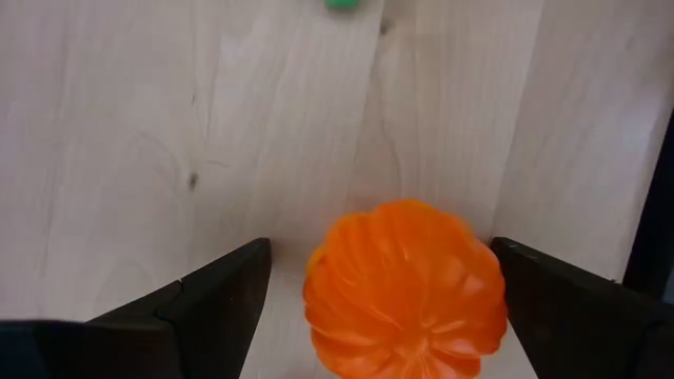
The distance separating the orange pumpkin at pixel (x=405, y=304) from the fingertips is 32 mm.
